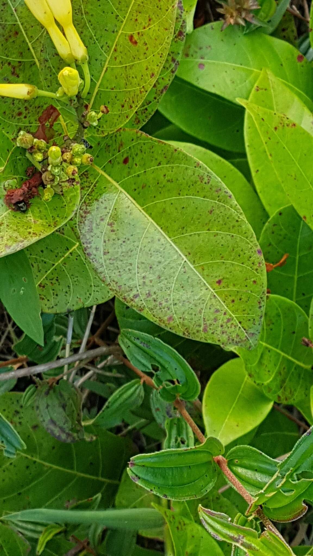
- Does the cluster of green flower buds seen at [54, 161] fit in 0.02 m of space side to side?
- nope
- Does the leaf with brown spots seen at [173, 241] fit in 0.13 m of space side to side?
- yep
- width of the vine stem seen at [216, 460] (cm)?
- 0.4 cm
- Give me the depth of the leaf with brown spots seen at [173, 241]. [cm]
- 36.9 cm
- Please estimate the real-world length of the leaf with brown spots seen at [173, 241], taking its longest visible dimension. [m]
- 0.126 m
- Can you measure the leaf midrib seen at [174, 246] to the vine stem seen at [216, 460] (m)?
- 0.111 m
